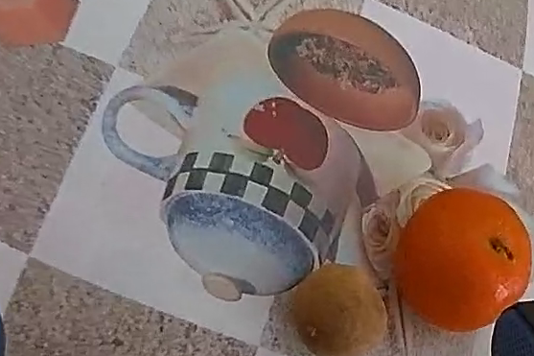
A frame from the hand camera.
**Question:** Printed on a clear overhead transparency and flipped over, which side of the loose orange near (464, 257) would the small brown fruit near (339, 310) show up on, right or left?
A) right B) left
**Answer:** A)

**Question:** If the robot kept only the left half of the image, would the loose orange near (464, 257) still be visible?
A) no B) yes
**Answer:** A)

